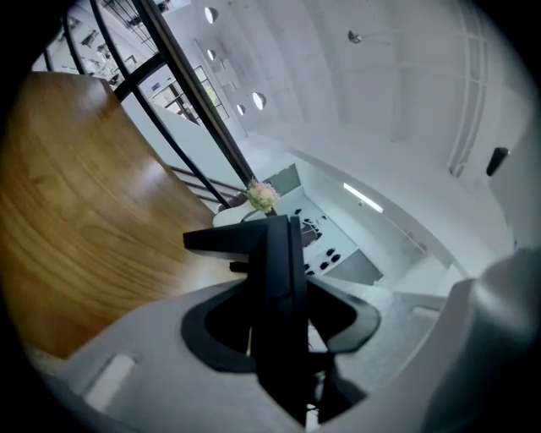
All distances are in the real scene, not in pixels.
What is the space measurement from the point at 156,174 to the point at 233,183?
2.274 metres

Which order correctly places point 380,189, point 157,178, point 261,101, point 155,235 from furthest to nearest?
point 261,101 → point 380,189 → point 157,178 → point 155,235

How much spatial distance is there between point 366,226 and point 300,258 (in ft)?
14.154

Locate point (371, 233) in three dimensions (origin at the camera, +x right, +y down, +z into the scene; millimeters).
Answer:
(2909, 522, 3226)

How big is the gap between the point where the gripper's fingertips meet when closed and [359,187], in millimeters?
2244

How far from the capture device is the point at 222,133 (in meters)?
0.604

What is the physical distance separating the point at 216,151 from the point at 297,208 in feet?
11.823

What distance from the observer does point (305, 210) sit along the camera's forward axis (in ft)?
15.670

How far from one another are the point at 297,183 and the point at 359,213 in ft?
8.083

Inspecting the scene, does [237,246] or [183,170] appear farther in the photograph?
[183,170]

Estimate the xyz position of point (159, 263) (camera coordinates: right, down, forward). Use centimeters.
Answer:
(-30.7, 12.8, 26.6)

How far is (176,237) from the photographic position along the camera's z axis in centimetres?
38.2

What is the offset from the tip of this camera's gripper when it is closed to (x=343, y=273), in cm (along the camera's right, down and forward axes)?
(204.3, 162.2, 316.1)

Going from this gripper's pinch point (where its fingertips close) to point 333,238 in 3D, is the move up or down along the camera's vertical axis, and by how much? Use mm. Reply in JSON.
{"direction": "down", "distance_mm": 652}

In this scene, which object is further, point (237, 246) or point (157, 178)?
point (157, 178)

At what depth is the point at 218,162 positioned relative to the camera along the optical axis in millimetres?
2170

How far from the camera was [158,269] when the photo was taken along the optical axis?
253 mm

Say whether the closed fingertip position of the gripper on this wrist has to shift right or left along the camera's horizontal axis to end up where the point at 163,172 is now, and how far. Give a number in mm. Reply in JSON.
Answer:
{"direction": "left", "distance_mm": 511}

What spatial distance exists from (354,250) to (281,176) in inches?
131.81

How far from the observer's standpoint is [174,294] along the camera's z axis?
0.255 metres

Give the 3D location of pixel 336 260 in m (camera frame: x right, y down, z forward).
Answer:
(1.891, 1.323, 3.516)

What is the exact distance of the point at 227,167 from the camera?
2344 millimetres

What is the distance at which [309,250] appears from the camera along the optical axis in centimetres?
395.3

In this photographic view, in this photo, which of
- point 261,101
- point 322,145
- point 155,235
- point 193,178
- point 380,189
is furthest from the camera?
point 261,101

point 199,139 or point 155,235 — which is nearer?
point 155,235

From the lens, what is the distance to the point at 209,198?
252.7 centimetres

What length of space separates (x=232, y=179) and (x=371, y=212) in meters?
3.996
